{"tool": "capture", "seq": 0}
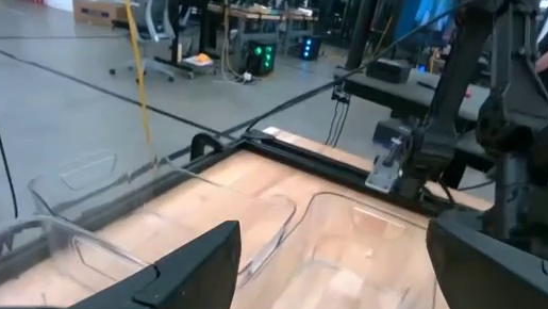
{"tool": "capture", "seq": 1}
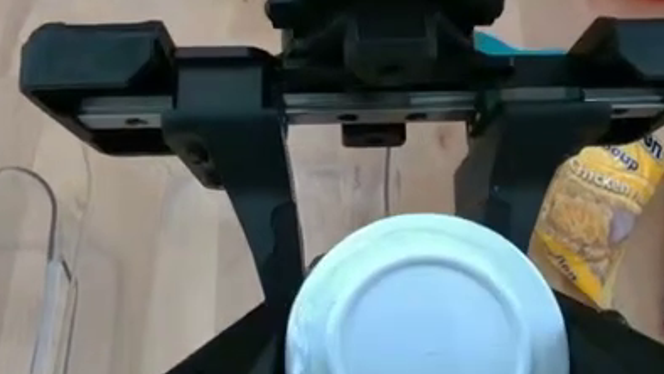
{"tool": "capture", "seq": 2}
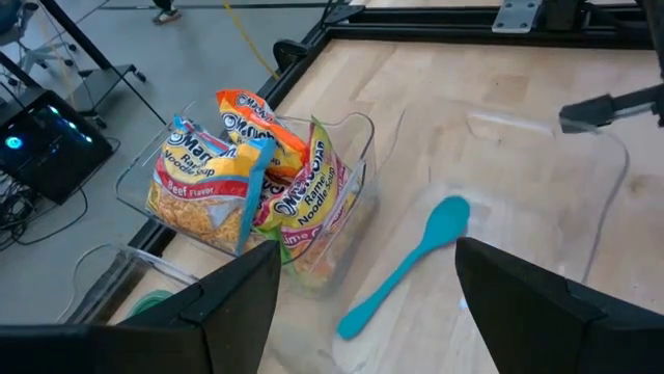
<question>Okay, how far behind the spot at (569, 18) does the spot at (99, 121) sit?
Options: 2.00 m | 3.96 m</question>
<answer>2.00 m</answer>
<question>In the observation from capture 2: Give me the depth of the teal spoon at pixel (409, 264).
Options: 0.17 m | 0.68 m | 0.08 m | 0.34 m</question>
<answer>0.34 m</answer>
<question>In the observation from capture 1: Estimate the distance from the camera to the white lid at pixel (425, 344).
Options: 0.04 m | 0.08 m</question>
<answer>0.08 m</answer>
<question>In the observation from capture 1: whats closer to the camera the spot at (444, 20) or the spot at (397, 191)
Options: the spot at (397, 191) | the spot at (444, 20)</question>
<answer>the spot at (444, 20)</answer>
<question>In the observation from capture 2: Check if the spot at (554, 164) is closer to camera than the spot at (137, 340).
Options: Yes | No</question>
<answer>No</answer>
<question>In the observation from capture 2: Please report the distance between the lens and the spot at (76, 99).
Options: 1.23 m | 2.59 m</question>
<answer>2.59 m</answer>
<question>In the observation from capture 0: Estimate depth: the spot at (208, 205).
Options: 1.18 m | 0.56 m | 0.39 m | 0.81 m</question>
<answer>0.56 m</answer>
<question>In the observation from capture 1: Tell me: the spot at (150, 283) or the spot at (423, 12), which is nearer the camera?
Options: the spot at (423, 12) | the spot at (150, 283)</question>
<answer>the spot at (423, 12)</answer>
